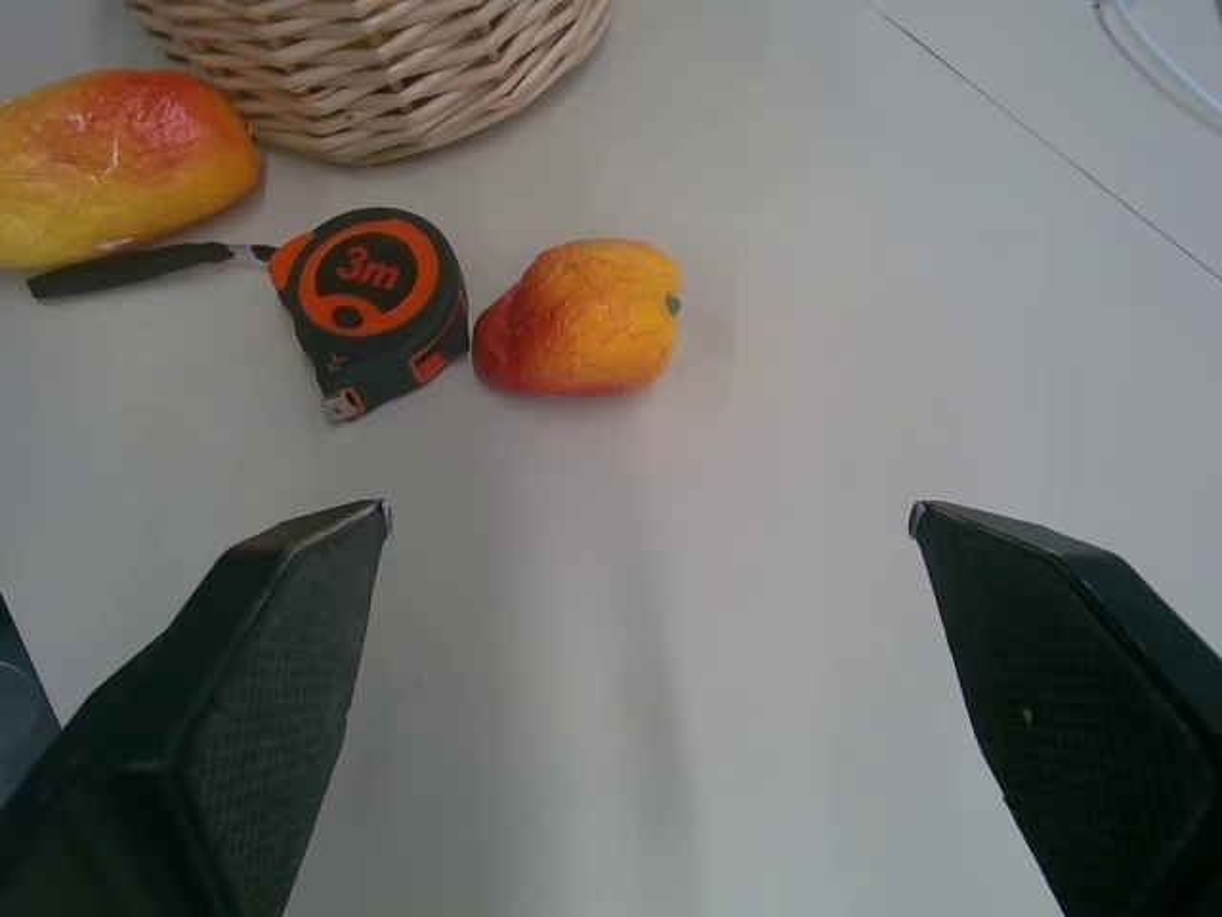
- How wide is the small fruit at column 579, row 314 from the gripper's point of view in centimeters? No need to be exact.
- The span of the small fruit at column 579, row 314 from edge to edge is 6 cm.
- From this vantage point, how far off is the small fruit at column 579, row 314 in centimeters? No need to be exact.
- Looking through the camera, the small fruit at column 579, row 314 is about 22 cm away.
